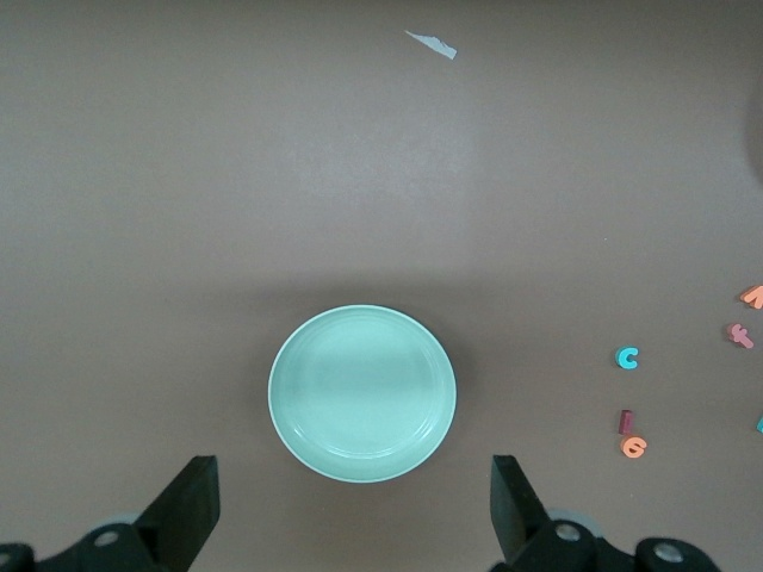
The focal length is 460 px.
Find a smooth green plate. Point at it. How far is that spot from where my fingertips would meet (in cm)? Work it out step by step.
Where the fingertips would meet: at (356, 465), depth ≈ 16.4 cm
Smooth green plate: at (361, 392), depth ≈ 50.6 cm
Ahead = object depth - fingertip depth = 50.6 - 16.4 = 34.2 cm
Right of the fingertips ≈ -1.5 cm
Down from the fingertips ≈ 4.9 cm
Distance = sqrt(ahead^2 + right^2 + down^2) = sqrt(34.2^2 + (-1.5)^2 + 4.9^2) = 34.6 cm
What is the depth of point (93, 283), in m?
0.487
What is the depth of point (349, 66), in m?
0.458
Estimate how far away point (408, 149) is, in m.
0.472
